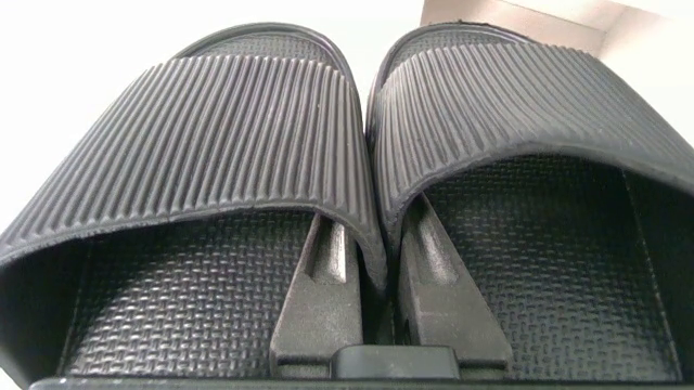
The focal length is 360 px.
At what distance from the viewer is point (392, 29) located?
0.45 meters

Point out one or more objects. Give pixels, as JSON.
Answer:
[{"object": "black slippers", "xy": [260, 141]}]

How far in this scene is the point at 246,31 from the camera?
5.57 inches
